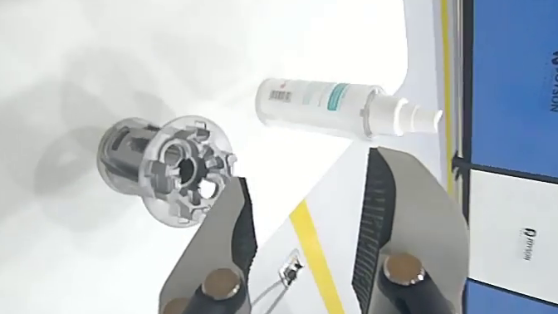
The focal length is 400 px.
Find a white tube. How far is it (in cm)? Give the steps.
Position in the image: (324, 107)
Edge pixels: (256, 101), (439, 119)
Size in pixels = sqrt((439 - 256)^2 + (119 - 101)^2) = 184 px
Actual size: about 13.6 cm
Distance from the camera = focal length * actual size / size in pixels = 400 * 13.6 / 184 = 29.6 cm
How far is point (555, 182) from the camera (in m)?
2.727
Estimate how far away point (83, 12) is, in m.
0.203
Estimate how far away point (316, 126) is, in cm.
28.7
